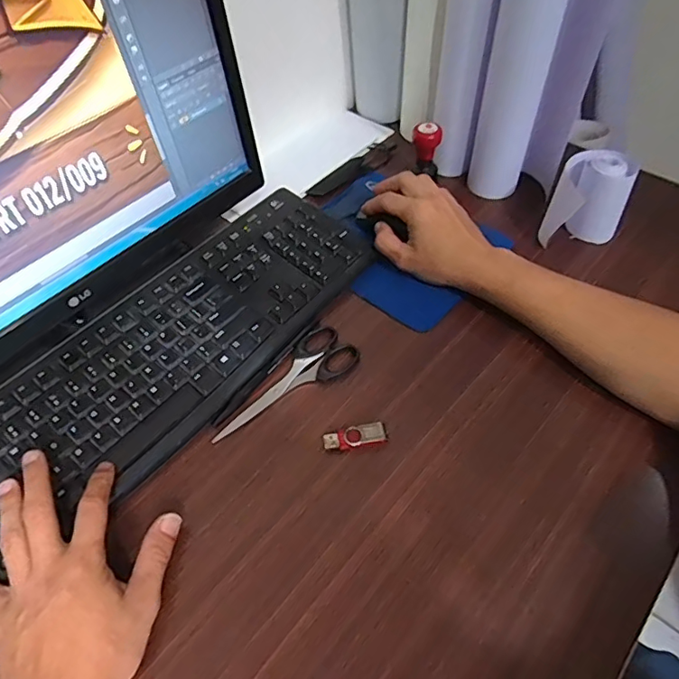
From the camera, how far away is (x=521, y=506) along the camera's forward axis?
410mm

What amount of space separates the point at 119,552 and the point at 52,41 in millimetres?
362

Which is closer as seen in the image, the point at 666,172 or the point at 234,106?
the point at 234,106

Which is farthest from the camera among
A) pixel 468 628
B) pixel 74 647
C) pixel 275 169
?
pixel 275 169

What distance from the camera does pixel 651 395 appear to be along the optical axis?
427 millimetres

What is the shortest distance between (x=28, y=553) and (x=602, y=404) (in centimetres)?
46.3

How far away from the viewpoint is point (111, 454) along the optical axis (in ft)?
1.394

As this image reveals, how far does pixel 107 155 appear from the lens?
1.338 ft

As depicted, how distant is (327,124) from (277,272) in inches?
13.74

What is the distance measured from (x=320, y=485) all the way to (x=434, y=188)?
32.3 cm

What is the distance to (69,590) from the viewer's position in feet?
1.107

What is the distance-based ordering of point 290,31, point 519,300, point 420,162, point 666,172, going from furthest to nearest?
point 666,172 > point 290,31 > point 420,162 > point 519,300

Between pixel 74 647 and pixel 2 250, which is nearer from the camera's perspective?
pixel 74 647

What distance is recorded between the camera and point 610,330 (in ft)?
1.445

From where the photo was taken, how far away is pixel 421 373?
1.599 feet

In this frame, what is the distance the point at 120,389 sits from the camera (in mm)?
454

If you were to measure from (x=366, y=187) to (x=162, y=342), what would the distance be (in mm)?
331

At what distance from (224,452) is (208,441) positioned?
0.018m

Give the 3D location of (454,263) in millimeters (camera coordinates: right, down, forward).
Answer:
(115, -76, 517)

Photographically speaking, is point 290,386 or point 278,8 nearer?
point 290,386

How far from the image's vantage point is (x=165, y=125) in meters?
0.431

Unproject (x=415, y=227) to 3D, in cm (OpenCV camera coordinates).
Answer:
(7.7, -11.3, 52.6)

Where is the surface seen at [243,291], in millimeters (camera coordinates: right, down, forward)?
(-97, -49, 524)
